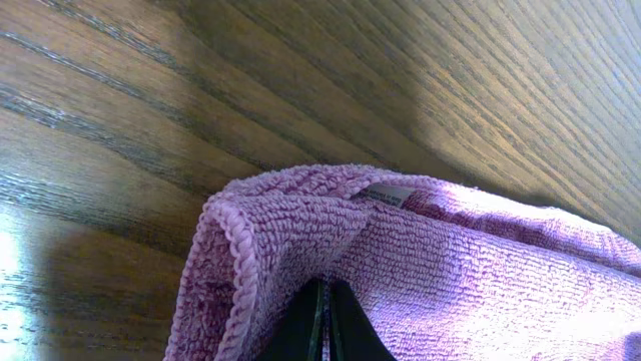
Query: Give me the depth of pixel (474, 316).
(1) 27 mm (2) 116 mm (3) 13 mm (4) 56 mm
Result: 2
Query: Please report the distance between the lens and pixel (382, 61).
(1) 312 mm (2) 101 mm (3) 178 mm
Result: 2
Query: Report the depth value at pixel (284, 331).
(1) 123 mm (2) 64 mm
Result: 2
